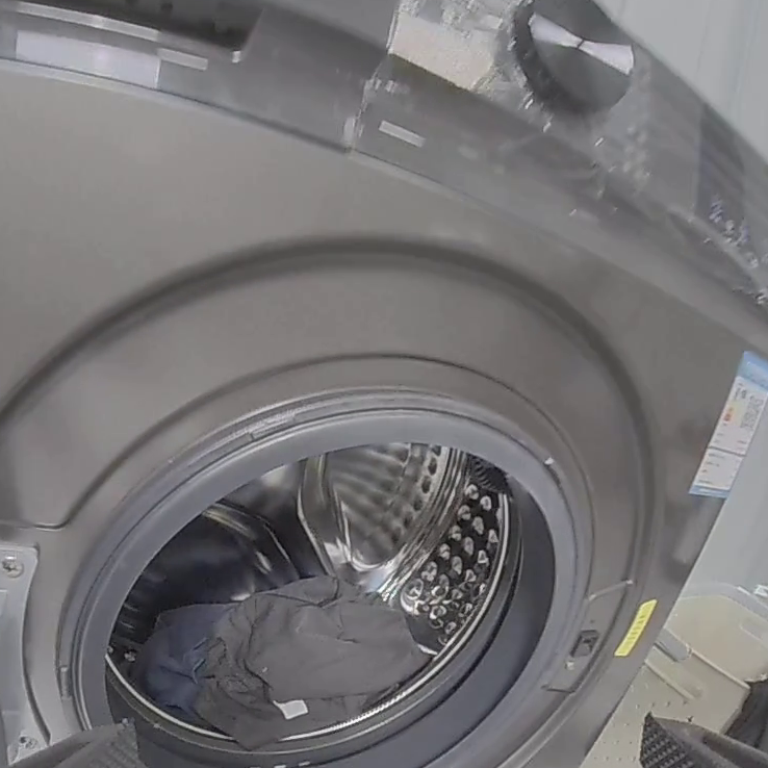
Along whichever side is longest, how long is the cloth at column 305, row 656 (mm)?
193 mm
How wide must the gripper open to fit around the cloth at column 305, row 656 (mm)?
122 mm
